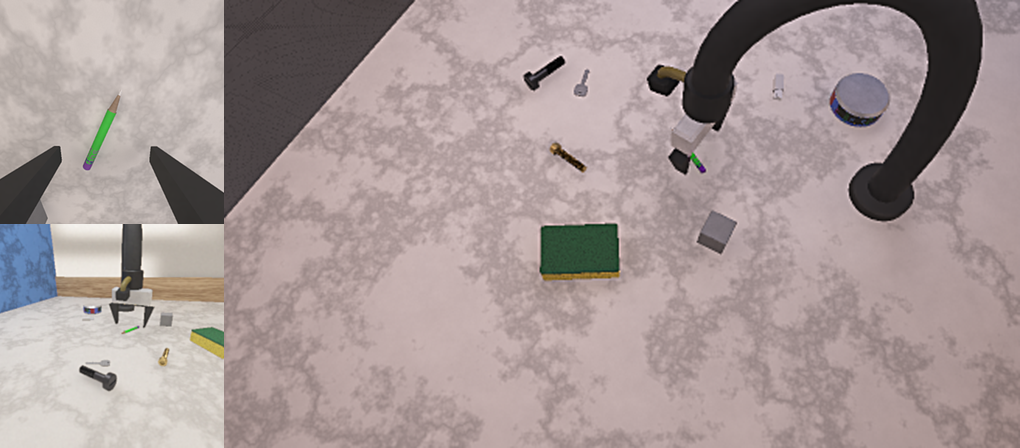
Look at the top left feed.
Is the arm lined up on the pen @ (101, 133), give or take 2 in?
Yes.
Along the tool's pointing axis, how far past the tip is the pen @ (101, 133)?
~0.5 cm.
